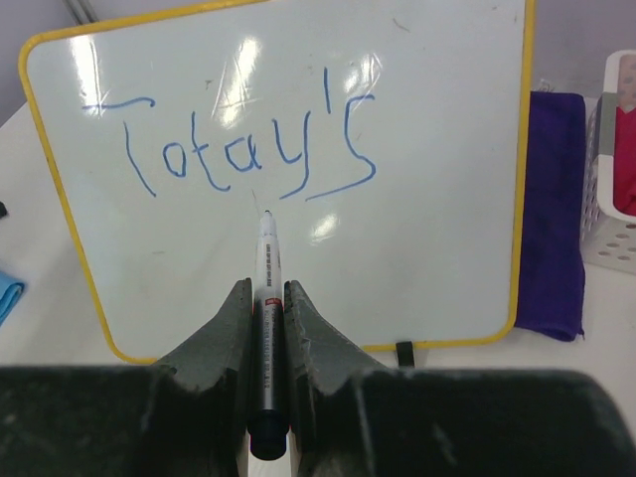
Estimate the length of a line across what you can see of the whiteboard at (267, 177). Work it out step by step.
True size ≈ 34.4 cm
Opposite edges: (58, 188), (522, 164)
Size in pixels = sqrt((522 - 58)^2 + (188 - 164)^2) = 465 px
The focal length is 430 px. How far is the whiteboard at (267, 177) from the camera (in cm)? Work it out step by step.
Depth = focal length * true size / size in pixels = 430 * 34.4 / 465 = 31.8 cm
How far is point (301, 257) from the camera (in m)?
0.337
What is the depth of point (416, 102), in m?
0.283
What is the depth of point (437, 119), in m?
0.286
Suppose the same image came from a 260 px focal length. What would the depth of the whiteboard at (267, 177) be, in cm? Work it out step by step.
Depth = focal length * true size / size in pixels = 260 * 34.4 / 465 = 19.2 cm
